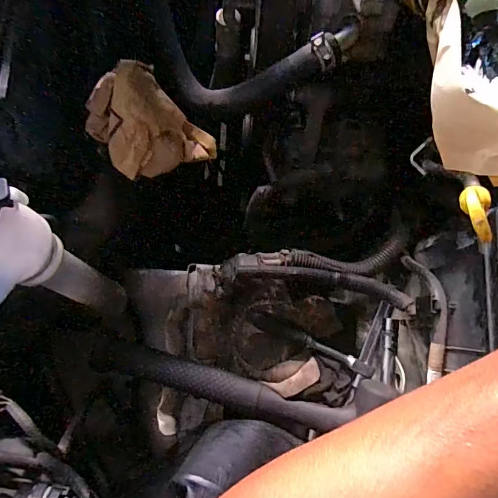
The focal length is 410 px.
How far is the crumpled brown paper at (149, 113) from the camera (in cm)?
33.6
